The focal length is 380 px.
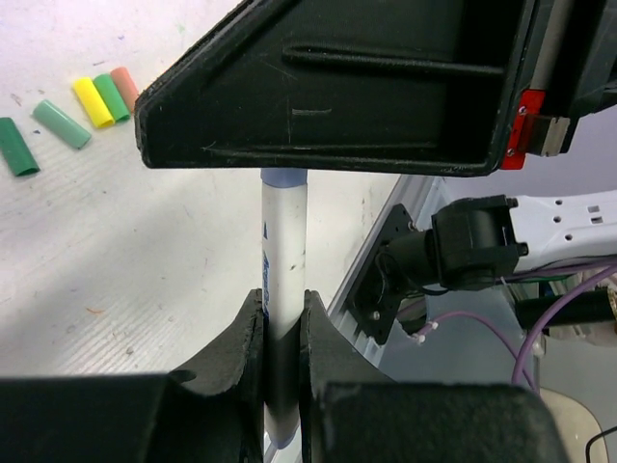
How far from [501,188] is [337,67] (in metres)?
0.660

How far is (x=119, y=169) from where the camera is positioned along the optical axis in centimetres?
25.0

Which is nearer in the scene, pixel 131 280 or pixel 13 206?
pixel 13 206

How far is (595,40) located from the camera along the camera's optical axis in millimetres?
82

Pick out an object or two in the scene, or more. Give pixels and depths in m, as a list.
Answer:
- white pen (285,227): 0.099 m

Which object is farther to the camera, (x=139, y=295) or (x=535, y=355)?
(x=535, y=355)

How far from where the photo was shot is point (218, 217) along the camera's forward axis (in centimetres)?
30.1

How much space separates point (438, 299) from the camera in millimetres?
546

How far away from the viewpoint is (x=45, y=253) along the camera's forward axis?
0.679 ft

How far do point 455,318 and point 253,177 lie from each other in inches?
16.09

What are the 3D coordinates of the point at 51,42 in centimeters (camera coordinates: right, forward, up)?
(-16.8, 23.7, 12.2)

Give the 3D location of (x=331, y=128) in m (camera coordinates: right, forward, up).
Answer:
(0.004, 0.087, 0.024)

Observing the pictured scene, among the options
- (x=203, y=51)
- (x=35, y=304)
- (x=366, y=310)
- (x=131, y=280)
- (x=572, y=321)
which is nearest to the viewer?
(x=203, y=51)

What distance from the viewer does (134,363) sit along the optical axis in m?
0.227

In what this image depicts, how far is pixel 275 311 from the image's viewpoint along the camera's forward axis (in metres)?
0.107

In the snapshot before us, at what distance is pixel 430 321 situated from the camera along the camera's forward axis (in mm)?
504

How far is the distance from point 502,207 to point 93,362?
1.150ft

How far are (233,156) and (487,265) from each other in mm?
322
